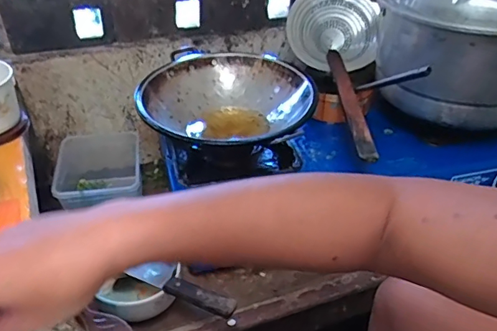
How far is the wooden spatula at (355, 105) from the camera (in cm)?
87.3
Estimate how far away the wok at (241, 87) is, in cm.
86.3
